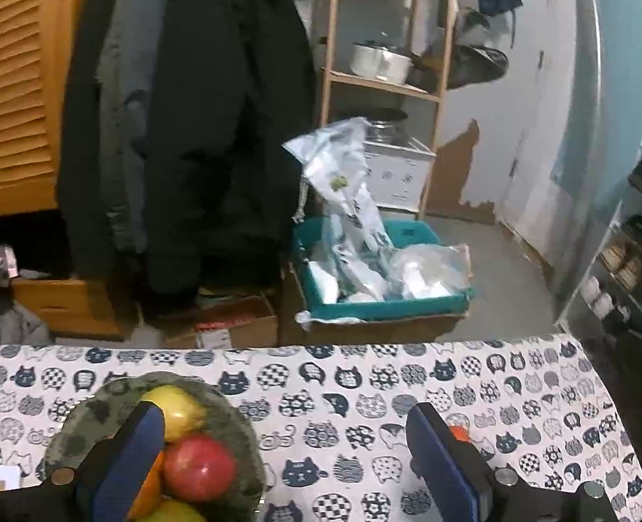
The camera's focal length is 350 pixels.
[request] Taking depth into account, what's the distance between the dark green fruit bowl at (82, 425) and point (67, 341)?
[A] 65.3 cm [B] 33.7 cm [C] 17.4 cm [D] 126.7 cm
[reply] [A] 65.3 cm
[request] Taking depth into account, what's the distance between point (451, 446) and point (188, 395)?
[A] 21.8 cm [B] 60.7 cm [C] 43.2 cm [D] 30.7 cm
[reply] [D] 30.7 cm
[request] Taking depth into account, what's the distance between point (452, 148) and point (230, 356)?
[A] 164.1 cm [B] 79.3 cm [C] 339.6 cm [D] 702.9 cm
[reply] [A] 164.1 cm
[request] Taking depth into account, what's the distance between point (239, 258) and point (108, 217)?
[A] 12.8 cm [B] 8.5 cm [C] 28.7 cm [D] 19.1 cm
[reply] [C] 28.7 cm
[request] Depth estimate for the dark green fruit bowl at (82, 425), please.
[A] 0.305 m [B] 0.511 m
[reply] [A] 0.305 m
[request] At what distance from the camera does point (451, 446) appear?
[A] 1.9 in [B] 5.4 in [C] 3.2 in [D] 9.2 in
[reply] [C] 3.2 in
